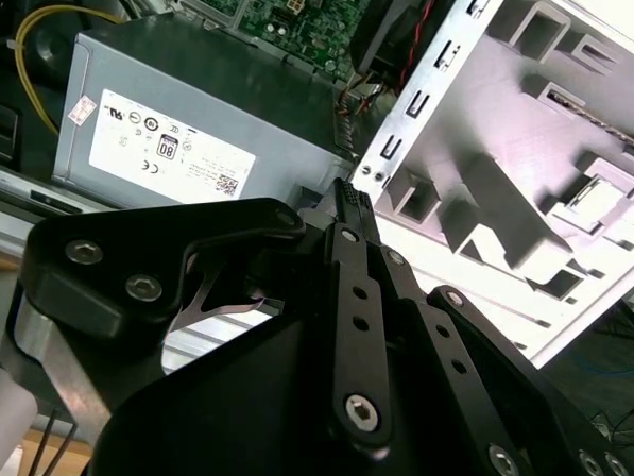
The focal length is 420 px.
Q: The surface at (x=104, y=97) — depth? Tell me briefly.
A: Roughly 19.6 cm.
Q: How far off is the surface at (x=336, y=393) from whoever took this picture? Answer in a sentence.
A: That's 6.4 cm.
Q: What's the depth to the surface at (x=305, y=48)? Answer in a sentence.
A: I'd estimate 31.2 cm.
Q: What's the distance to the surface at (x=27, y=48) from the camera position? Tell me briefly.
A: 32.4 cm from the camera.
